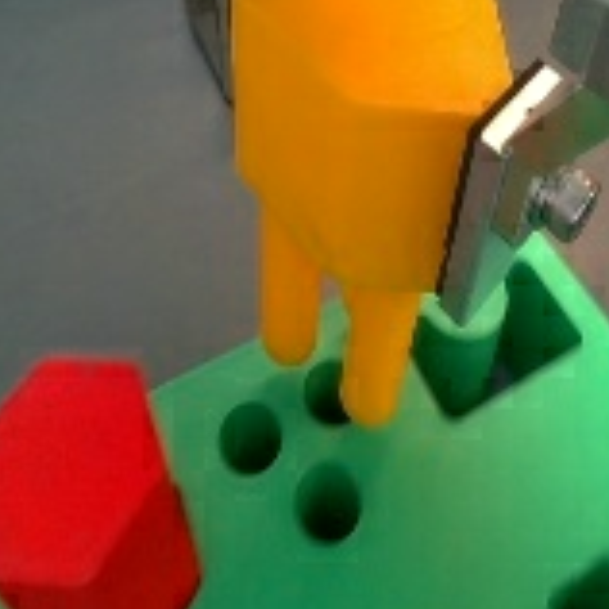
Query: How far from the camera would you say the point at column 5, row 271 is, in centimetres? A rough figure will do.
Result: 32cm
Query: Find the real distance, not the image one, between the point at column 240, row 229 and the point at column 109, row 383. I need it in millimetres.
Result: 175mm
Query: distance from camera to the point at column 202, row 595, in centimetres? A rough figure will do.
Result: 18cm
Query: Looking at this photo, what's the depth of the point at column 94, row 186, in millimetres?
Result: 349mm
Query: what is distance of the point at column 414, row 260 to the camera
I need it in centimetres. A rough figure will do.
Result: 14cm
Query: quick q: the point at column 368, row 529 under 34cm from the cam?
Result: yes
